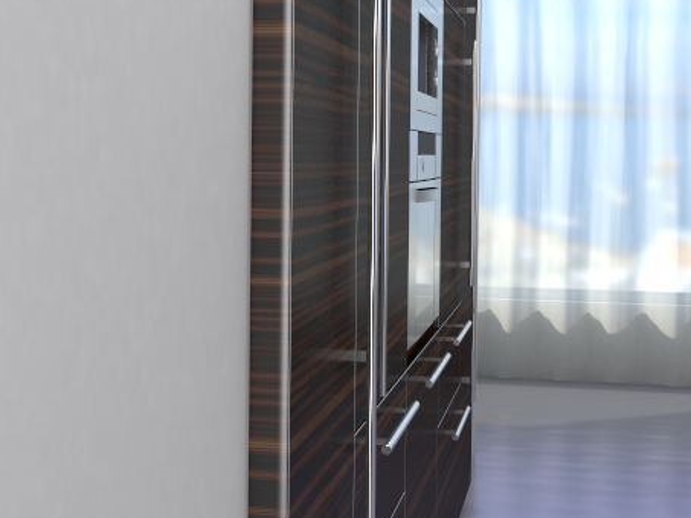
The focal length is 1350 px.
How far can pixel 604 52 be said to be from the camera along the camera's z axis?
8534mm

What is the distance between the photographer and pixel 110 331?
138cm

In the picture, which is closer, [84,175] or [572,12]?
[84,175]

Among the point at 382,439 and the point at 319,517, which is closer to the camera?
the point at 319,517

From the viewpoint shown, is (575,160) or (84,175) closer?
(84,175)

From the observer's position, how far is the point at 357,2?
98.3 inches

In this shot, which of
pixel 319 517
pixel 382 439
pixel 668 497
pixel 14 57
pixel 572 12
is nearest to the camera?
pixel 14 57

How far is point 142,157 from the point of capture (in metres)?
1.46

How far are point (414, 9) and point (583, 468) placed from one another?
350 centimetres

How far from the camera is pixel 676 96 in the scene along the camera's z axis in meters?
8.44

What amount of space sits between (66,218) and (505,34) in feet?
24.9

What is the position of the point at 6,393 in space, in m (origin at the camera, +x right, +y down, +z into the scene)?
(-0.28, 0.11, 1.13)

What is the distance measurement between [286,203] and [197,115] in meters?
0.32

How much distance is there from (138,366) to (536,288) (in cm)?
740

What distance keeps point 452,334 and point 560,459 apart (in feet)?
7.01

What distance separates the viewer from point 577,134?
8.57 meters

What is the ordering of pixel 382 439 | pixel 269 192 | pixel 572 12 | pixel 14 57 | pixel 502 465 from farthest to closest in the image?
pixel 572 12, pixel 502 465, pixel 382 439, pixel 269 192, pixel 14 57

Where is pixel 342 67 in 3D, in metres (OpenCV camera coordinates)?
(-0.01, -0.33, 2.35)

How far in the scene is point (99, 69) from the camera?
4.33 feet

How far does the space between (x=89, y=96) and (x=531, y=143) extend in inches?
295

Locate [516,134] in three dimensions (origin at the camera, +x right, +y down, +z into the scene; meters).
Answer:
(1.07, -0.79, 8.61)

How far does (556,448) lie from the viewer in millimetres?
6753

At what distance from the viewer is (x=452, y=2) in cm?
436
